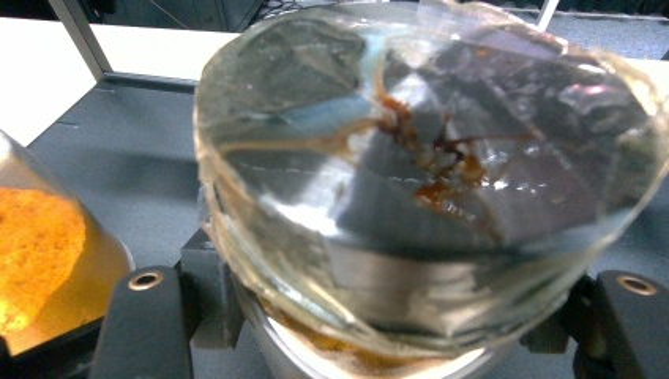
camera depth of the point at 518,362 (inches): 3.9
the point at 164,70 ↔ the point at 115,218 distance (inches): 6.2
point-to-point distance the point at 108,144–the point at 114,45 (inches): 6.3
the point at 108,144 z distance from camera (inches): 7.7
